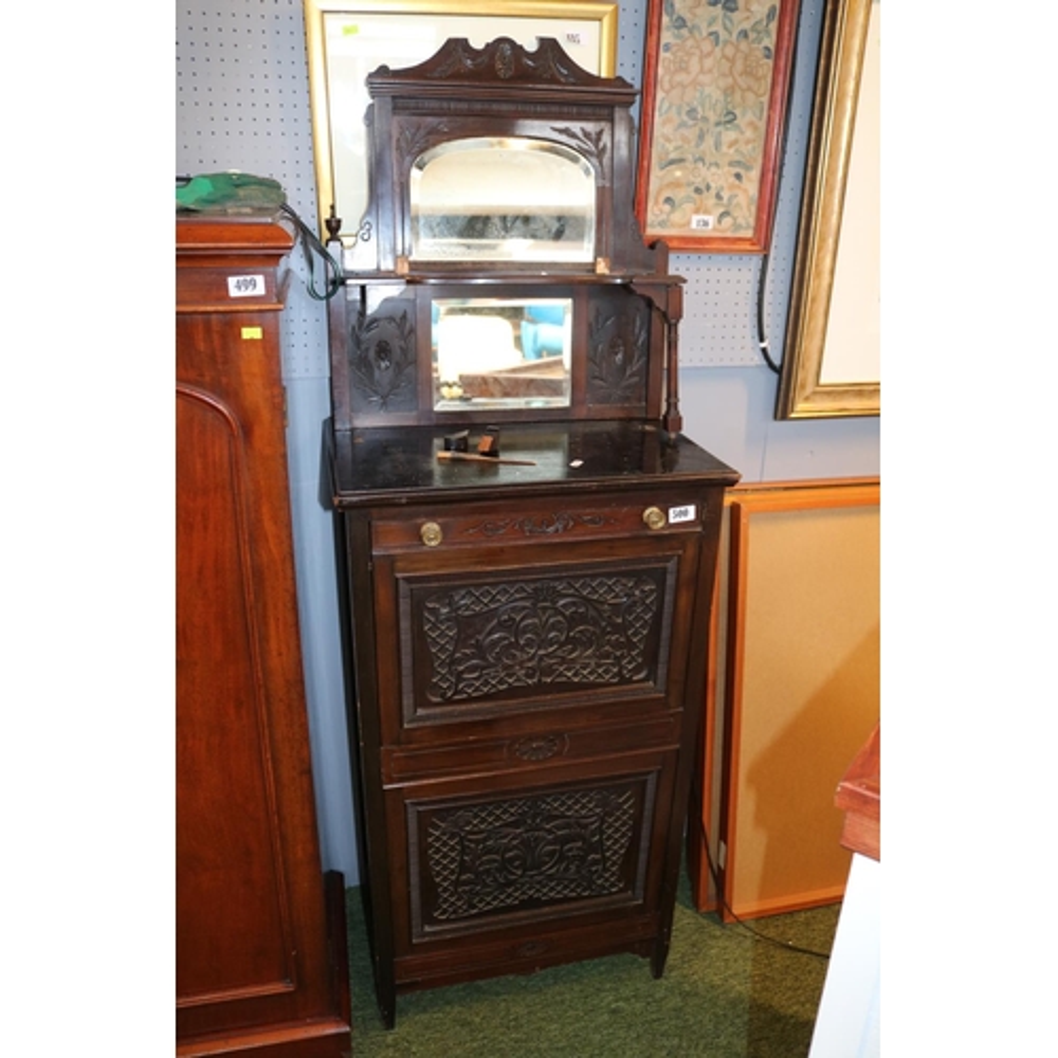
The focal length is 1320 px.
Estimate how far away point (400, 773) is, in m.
1.938
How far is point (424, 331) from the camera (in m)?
2.084
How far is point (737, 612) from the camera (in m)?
2.260
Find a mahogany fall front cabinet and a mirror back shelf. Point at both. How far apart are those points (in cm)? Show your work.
Mahogany fall front cabinet: at (523, 692), depth ≈ 194.6 cm
Mirror back shelf: at (500, 250), depth ≈ 204.6 cm
Offset in the image plane ≈ 67.3 cm
Depth offset = 204.6 − 194.6 = 10.0 cm
Straight-line distance = √(offset in the image plane² + depth offset²) = √(67.3² + 10.0²) = 68.0 cm
